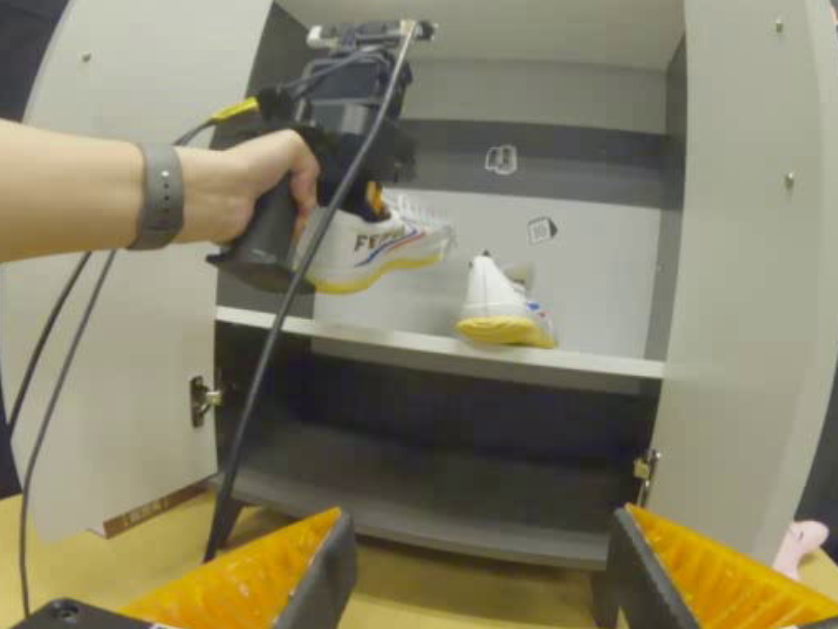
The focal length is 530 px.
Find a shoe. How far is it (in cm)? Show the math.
Position in the image: (507, 320)
Edges: (465, 293), (547, 314)
Span in pixels = sqrt((547 - 465)^2 + (314 - 293)^2) = 85 px
Actual span ≈ 7.8 cm
Distance from the camera = focal length * actual span / span in pixels = 530 * 7.8 / 85 = 48.6 cm
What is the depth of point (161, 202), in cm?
21.8
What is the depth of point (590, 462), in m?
0.669
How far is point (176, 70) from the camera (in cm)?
39.2
